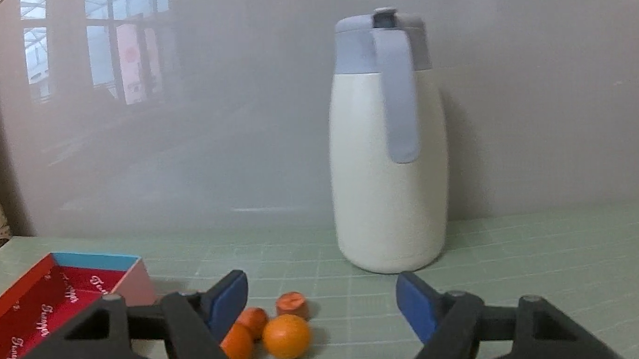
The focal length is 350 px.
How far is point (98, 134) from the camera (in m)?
0.48
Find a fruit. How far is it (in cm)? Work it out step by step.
Position in the image: (285, 337)
Edges: (261, 337), (312, 337)
Span in the image = 312 − 261 = 51 px
Physical span ≈ 4.0 cm
Depth = focal length × physical span ÷ span in the image = 350 × 4.0 ÷ 51 = 27.5 cm
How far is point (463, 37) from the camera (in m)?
0.38
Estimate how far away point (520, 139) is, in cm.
41.9
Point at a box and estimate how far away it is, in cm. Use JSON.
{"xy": [138, 286], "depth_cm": 31.7}
